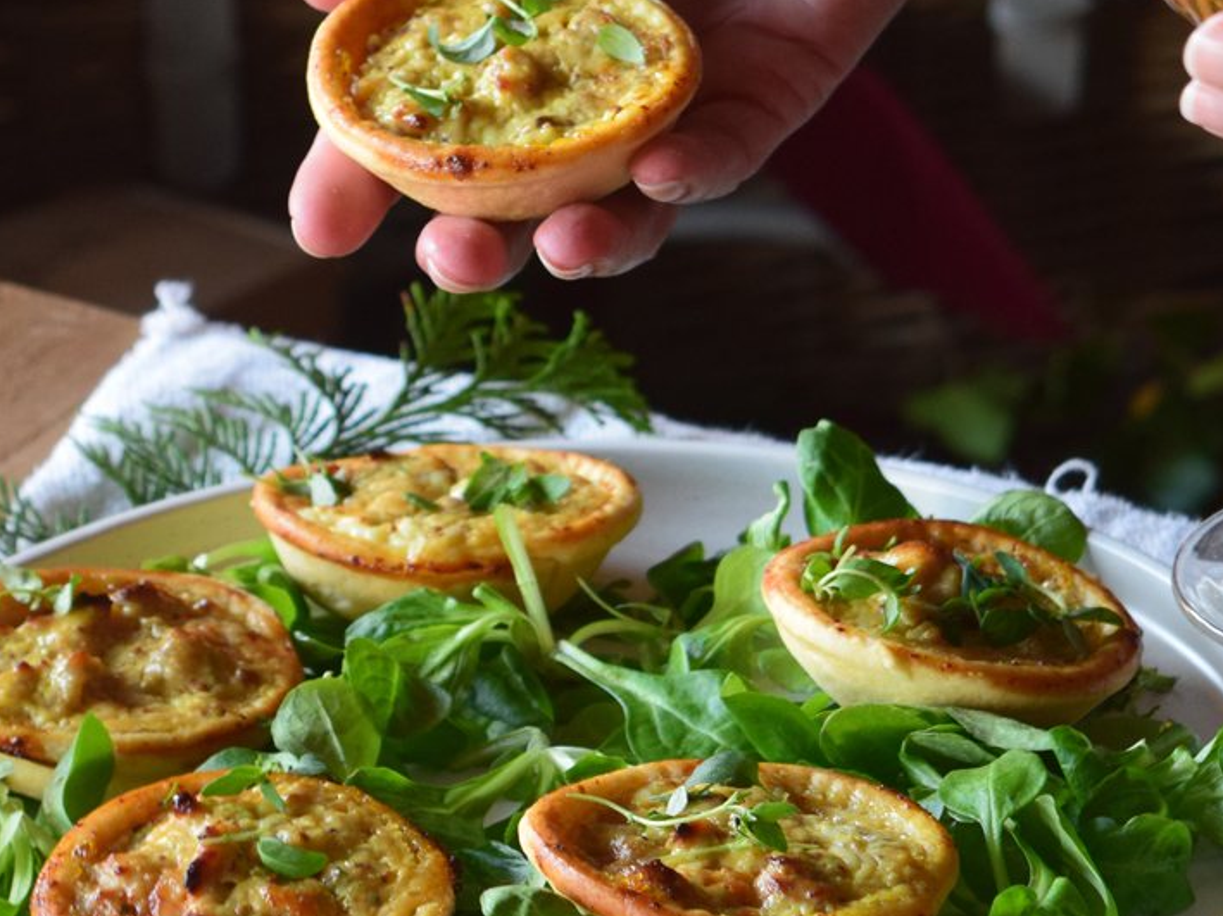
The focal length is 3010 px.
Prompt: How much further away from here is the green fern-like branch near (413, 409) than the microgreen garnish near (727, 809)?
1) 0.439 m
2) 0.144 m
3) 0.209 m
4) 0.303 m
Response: 3) 0.209 m

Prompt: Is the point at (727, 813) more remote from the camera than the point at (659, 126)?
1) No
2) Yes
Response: 1) No

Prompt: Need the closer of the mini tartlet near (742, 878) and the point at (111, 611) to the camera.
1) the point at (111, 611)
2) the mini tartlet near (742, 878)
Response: 2) the mini tartlet near (742, 878)

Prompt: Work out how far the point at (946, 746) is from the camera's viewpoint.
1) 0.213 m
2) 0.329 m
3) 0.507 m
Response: 3) 0.507 m

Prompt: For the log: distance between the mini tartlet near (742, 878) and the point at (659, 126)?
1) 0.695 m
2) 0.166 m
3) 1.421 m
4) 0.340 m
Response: 2) 0.166 m

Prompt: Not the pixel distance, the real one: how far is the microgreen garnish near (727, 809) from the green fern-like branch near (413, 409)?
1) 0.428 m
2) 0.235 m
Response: 2) 0.235 m

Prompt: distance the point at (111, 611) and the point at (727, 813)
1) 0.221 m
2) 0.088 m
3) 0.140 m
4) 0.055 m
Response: 3) 0.140 m

